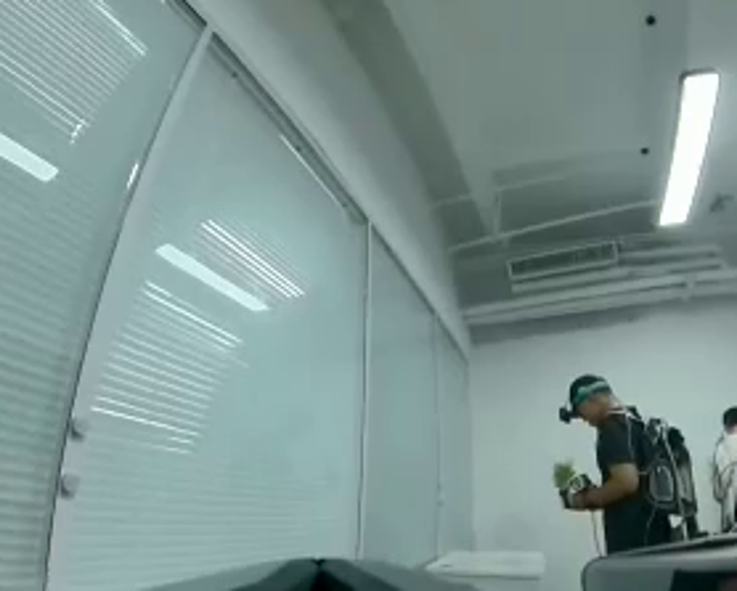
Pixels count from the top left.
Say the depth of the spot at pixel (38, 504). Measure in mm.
Approximately 412 mm.
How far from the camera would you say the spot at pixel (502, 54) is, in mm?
Approximately 1981 mm.
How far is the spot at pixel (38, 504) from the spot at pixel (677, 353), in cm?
Approximately 366.3 cm.
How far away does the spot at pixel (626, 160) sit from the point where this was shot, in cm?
Approximately 252.5 cm.
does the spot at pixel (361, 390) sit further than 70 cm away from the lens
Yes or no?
Yes.
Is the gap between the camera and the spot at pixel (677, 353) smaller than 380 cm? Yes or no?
Yes.
